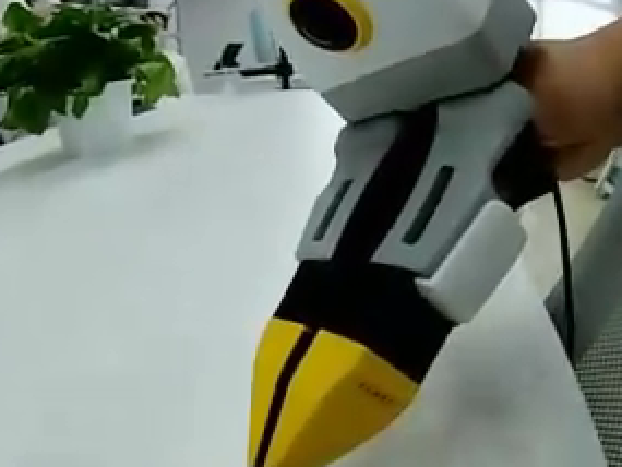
How far is the surface at (498, 306) from me, looking through this camera?
A: 46.2 inches B: 22.0 inches C: 97.0 inches D: 10.5 inches

D

depth of the surface at (551, 84)
A: 3.7 inches B: 5.5 inches

B

Estimate the camera's range to the surface at (465, 269).
A: 6.3 inches B: 4.4 inches C: 8.9 inches

B

distance camera the surface at (136, 465)
A: 0.6 inches B: 1.3 inches C: 5.9 inches D: 2.8 inches

C

Taking 16 inches as the threshold, is the surface at (116, 38) beyond it from the camera?
A: No B: Yes

B

